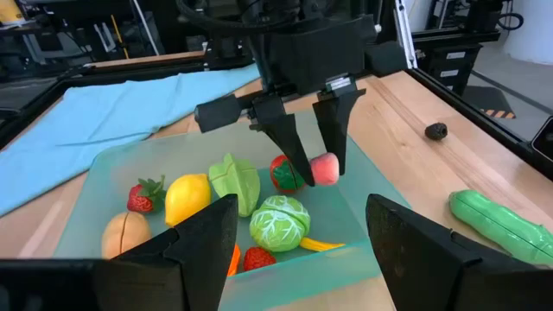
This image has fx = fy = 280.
- Lateral avoidance of the lemon seen at (187, 199): which direction should the gripper move?
[1] right [2] left
- 1
- Horizontally in the photo, is the path from the lemon seen at (187, 199) to the green cabbage seen at (278, 222) to the right or to the left?
[1] right [2] left
- 1
- Moving the gripper 2 inches ahead, are its fingertips carried past the green cabbage seen at (278, 222)?
[1] No [2] Yes
- 1
